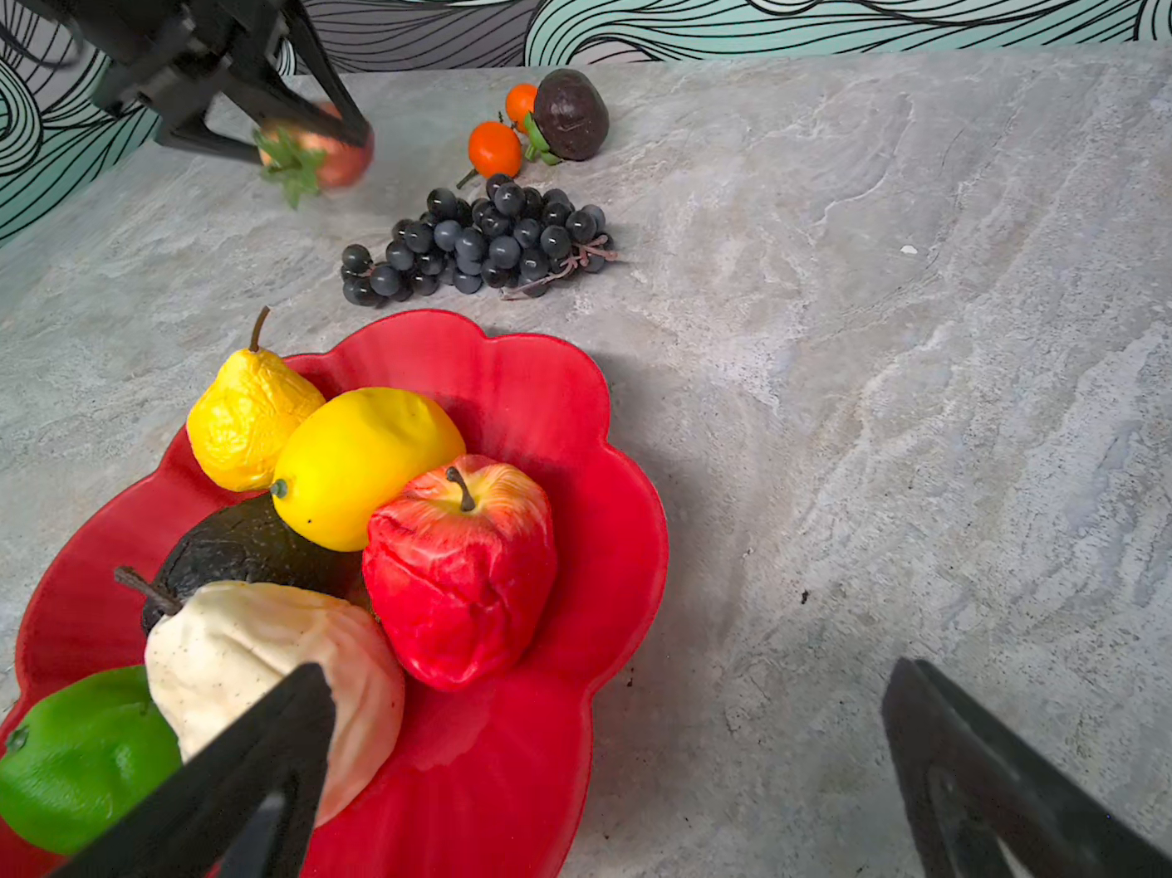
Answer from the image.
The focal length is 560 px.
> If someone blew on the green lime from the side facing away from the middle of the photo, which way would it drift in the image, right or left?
right
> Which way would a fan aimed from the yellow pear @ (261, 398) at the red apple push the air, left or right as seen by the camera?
right
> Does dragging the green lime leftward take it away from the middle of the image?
yes
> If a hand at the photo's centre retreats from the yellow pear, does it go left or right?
right
